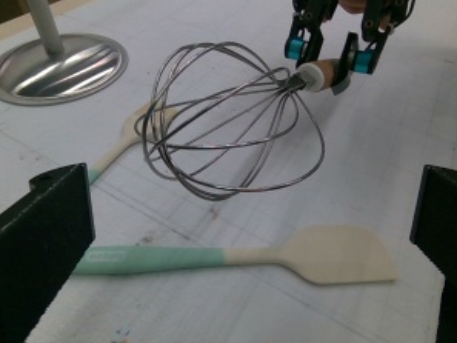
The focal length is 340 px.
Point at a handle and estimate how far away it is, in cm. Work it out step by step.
Position in the image: (119, 260)
Endpoints: (150, 246), (150, 271)
Apparent size = 271 − 246 = 25 px
Physical size ≈ 1.5 cm
Distance from the camera = focal length × physical size ÷ apparent size = 340 × 1.5 ÷ 25 = 20.4 cm
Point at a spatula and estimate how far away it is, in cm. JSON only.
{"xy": [334, 254], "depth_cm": 21.4}
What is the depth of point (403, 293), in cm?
19.9
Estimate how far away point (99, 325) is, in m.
0.182
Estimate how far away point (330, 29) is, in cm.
44.5
